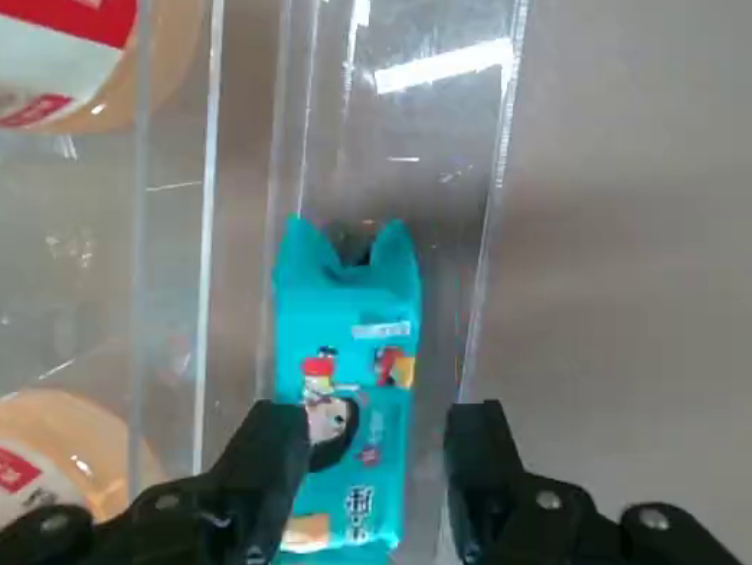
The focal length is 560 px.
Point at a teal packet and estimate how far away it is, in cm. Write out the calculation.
Position in the image: (346, 317)
Opposite edges: (277, 392), (411, 392)
Apparent span = 411 - 277 = 134 px
Real span: about 4.4 cm
Distance from the camera = focal length * real span / apparent span = 560 * 4.4 / 134 = 18.4 cm
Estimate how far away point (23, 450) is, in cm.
12.5
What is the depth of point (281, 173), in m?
0.210
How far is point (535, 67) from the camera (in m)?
0.195
